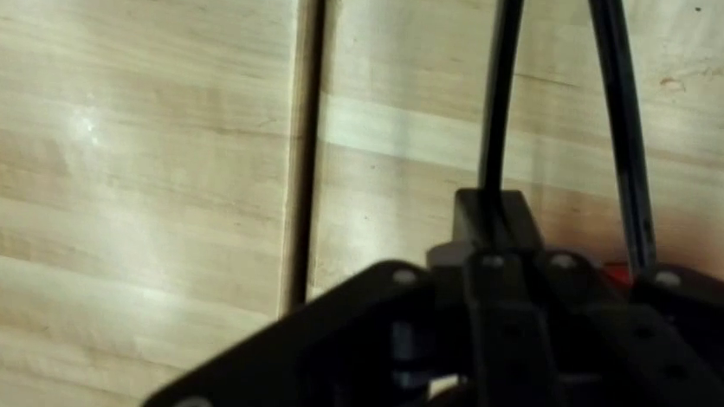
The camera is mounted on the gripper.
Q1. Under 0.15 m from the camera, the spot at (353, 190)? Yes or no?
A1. No.

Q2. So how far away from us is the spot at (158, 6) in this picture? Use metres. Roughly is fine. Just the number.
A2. 0.27

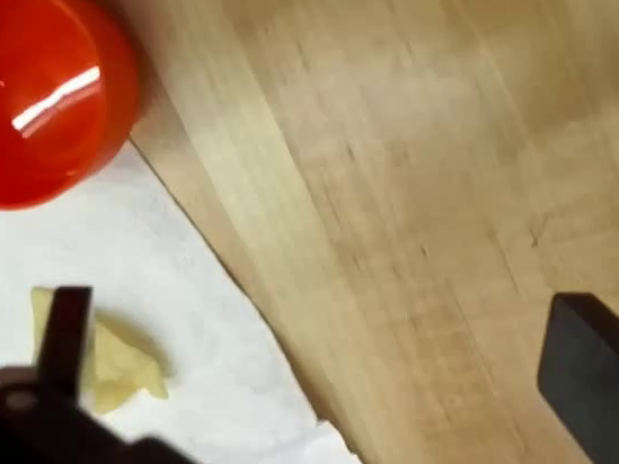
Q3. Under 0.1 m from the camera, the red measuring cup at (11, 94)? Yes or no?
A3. No.

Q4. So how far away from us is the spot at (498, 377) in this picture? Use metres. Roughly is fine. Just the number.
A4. 0.27

